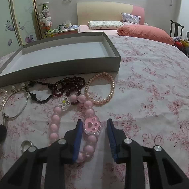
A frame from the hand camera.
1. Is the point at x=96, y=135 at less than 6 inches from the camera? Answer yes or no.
Yes.
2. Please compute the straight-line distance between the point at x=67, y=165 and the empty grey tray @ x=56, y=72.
6.3 inches.
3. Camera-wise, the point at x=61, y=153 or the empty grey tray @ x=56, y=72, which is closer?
The point at x=61, y=153.
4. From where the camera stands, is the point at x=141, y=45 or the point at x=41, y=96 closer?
The point at x=41, y=96.
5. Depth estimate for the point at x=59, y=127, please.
4.9 inches.
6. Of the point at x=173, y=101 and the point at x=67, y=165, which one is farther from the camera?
The point at x=173, y=101.
